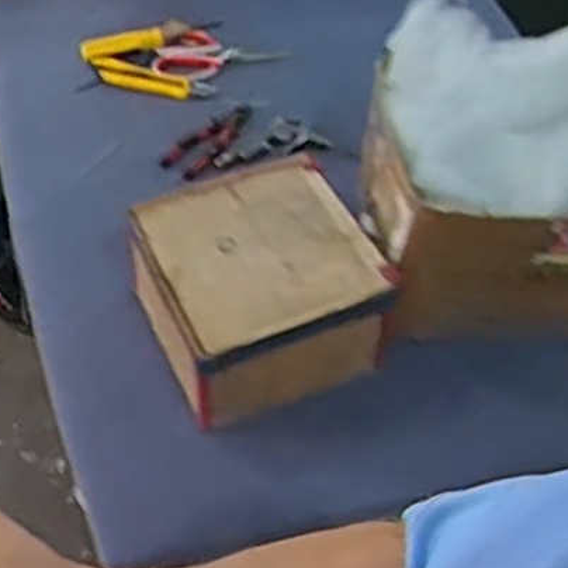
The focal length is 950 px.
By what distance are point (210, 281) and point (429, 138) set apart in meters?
0.258

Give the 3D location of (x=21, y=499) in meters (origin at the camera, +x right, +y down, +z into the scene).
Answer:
(-0.479, 0.394, 1.695)

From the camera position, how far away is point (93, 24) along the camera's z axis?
4.729 ft

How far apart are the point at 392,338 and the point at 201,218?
226 millimetres

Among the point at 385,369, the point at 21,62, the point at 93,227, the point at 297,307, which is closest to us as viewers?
the point at 297,307

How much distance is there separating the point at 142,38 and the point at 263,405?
0.602m

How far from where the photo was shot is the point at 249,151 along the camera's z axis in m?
1.183

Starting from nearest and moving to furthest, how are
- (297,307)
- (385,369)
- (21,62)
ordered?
(297,307) < (385,369) < (21,62)

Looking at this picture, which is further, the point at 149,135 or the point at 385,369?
the point at 149,135

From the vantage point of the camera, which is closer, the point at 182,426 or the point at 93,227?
the point at 182,426

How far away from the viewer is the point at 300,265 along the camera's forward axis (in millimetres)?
908

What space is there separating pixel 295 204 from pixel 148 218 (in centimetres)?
14.9

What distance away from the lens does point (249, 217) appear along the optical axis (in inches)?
37.17

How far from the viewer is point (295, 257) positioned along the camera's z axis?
91.3 cm

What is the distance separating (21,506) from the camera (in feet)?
5.555

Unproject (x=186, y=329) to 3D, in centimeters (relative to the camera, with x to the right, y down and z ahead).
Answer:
(-9.1, 4.2, 87.6)

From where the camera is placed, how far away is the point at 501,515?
15.81 inches

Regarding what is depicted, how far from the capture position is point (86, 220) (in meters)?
1.183

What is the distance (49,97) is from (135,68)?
0.407ft

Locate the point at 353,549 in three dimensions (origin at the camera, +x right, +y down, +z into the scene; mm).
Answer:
(33, 125, 442)

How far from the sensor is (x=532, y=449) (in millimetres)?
1032

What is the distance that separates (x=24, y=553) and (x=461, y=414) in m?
0.758

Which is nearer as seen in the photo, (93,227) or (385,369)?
(385,369)
